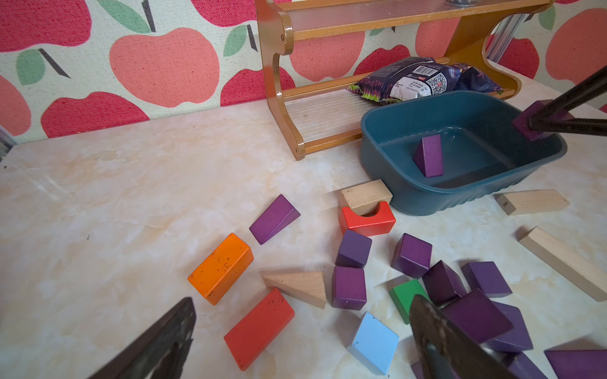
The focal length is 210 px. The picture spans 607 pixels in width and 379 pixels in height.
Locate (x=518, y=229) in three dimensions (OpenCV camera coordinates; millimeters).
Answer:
(279, 54, 269)

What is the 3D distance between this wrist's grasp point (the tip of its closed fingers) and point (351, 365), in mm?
144

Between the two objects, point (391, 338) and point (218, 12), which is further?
point (218, 12)

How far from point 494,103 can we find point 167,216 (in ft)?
1.64

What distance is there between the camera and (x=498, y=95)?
0.42m

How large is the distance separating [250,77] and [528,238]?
526 millimetres

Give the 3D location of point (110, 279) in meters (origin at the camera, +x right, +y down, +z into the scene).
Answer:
(-0.209, 0.099, 0.235)

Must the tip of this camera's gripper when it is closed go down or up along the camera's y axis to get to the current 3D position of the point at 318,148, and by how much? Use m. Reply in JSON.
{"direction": "up", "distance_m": 0.106}

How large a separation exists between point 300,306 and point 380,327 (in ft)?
0.25

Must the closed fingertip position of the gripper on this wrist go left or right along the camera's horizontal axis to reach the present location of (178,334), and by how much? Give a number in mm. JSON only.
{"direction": "left", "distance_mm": 47}

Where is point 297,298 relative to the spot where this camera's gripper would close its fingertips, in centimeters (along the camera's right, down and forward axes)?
(-0.2, 6.0, 12.4)

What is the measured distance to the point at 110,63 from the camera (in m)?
0.38

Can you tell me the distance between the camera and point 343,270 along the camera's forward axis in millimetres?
211

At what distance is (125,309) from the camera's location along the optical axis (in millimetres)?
217

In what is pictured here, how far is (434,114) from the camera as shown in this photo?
0.35 metres

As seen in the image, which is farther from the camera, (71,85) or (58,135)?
(58,135)

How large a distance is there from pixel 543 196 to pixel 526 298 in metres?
0.14

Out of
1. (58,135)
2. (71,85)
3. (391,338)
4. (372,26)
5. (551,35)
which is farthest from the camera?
(551,35)

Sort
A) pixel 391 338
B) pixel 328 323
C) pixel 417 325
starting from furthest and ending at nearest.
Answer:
pixel 328 323, pixel 391 338, pixel 417 325

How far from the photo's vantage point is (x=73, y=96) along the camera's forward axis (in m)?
0.40

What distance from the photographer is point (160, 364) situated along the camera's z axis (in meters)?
0.07

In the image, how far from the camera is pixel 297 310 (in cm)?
21.5

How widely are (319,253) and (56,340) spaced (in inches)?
10.51

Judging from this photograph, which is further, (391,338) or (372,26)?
(372,26)

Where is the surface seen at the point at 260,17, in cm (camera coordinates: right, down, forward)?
(-6.2, -24.5, 33.1)

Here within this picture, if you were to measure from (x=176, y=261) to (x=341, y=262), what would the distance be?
0.621ft

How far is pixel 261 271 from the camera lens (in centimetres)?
24.1
